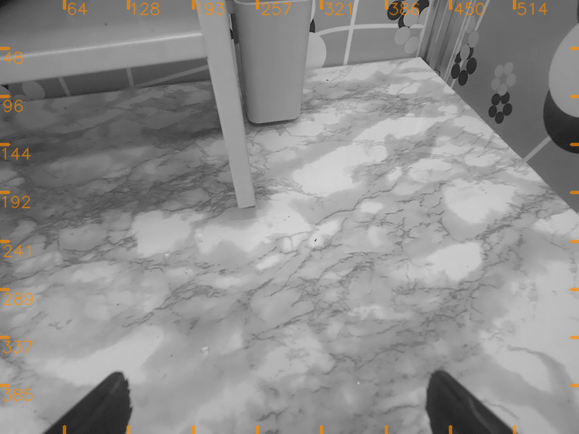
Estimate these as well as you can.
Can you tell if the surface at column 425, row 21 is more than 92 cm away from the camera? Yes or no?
No.
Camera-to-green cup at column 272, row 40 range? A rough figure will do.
From where the picture was taken, the green cup at column 272, row 40 is about 24 cm away.
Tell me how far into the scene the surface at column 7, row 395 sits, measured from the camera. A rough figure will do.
From the viewpoint of this photo, the surface at column 7, row 395 is 16 cm away.
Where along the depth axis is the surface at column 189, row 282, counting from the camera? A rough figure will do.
Measured from the camera, the surface at column 189, row 282 is 20 cm away.
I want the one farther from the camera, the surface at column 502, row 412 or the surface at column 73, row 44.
When the surface at column 502, row 412 and the surface at column 73, row 44 are compared by camera distance, the farther is the surface at column 502, row 412.
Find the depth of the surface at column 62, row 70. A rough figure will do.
In this image, the depth of the surface at column 62, row 70 is roughly 13 cm.
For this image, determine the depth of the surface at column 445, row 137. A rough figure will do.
Seen from the camera, the surface at column 445, row 137 lies at a depth of 29 cm.
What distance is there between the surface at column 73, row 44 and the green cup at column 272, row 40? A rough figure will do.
distance from the surface at column 73, row 44 to the green cup at column 272, row 40 is roughly 15 cm
